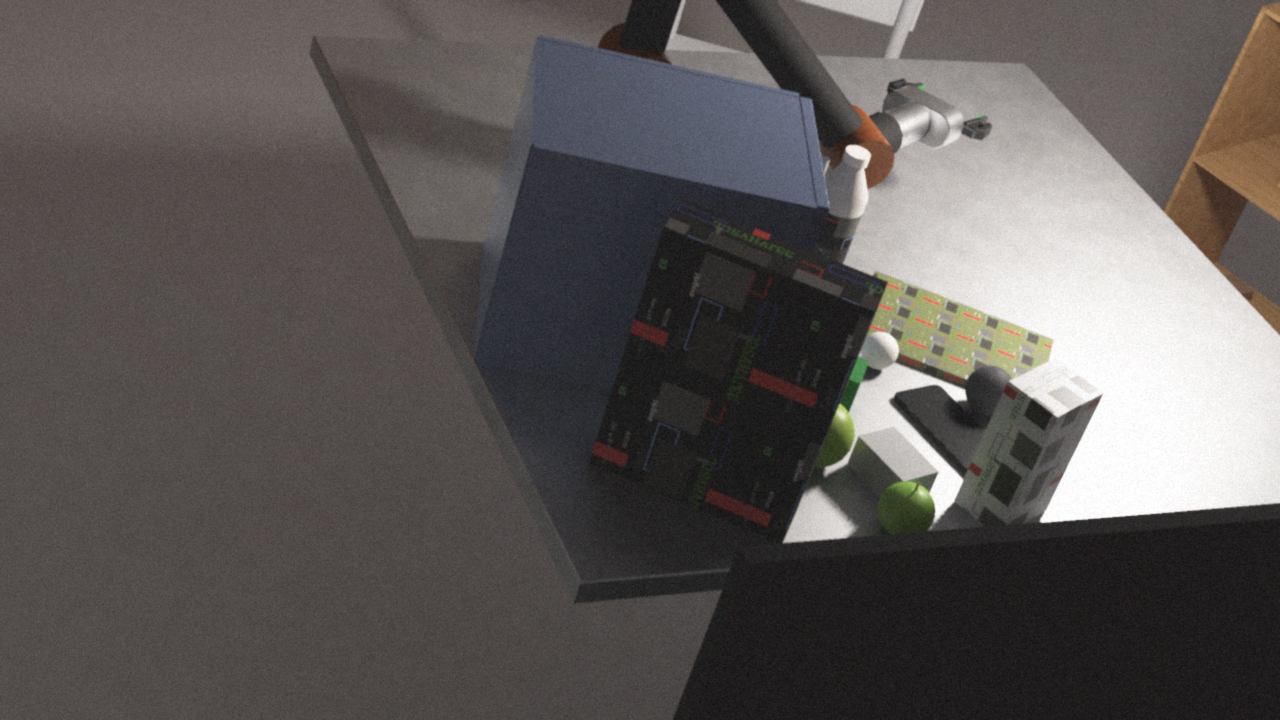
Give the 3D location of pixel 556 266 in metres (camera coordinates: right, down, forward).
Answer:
(-0.086, -0.096, 2.124)

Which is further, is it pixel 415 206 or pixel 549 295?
pixel 415 206

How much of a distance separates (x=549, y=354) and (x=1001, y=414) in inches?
18.81

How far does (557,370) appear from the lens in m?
2.20

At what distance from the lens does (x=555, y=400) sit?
7.161 ft

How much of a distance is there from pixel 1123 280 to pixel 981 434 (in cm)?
49.3

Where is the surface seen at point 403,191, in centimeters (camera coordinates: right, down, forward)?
(-27.8, -19.8, 242.9)

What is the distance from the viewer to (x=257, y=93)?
395.6cm

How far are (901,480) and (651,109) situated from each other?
46.8 cm

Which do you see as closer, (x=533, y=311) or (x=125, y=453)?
(x=533, y=311)

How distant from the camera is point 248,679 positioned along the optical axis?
2763mm

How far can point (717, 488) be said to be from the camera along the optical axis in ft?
6.82

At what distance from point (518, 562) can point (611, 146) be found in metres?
1.14

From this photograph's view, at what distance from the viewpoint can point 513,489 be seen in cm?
321.7

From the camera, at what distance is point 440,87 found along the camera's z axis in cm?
264.6

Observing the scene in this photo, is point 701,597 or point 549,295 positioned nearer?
point 549,295

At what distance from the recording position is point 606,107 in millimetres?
2142
